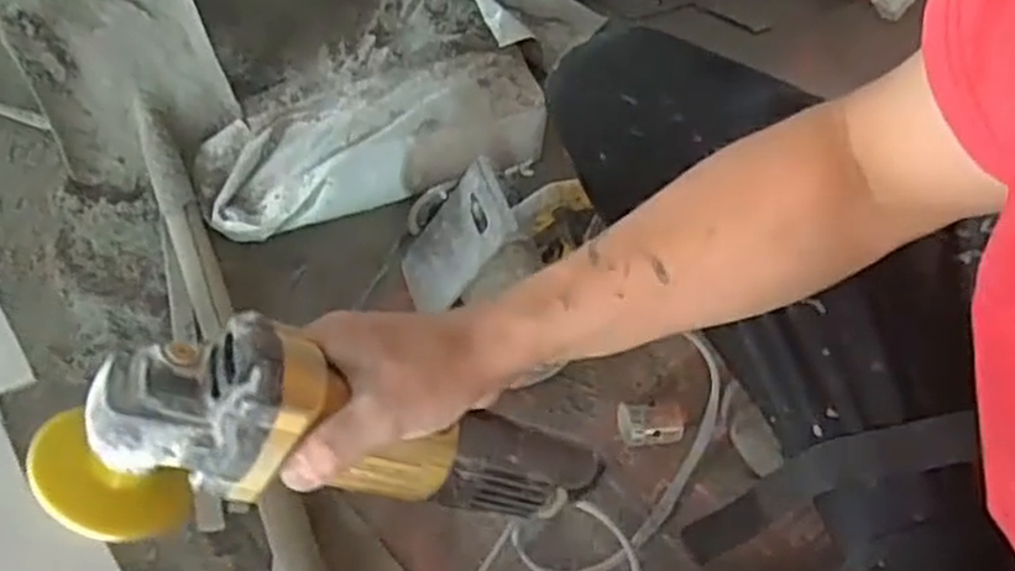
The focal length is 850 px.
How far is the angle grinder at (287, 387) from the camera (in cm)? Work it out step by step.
Edges: (30, 488), (595, 456)
Real span: about 28.6 cm
Span in pixels = sqrt((595 - 30)^2 + (488 - 456)^2) = 566 px
Distance from the camera = focal length * real span / span in pixels = 850 * 28.6 / 566 = 43.0 cm
